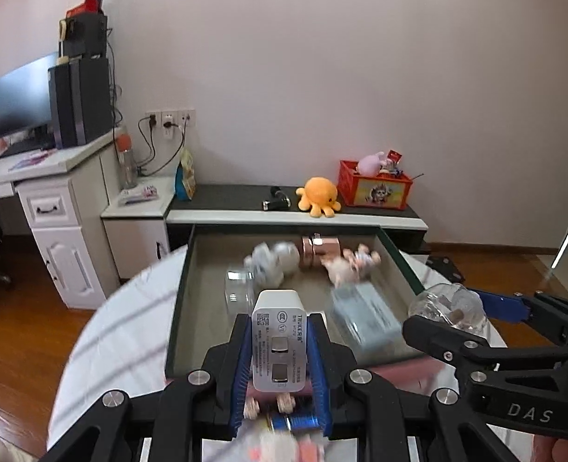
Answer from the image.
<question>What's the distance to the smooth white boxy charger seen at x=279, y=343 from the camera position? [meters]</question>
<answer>About 0.111 m</answer>
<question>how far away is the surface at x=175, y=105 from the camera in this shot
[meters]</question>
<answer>About 1.191 m</answer>
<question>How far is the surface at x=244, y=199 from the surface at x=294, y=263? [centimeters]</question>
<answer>About 94.7 cm</answer>
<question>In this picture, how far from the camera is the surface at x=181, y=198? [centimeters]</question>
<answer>About 123.5 cm</answer>
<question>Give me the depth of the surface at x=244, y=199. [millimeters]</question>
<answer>About 1281 mm</answer>
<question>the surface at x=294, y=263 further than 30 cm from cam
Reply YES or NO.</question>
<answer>YES</answer>
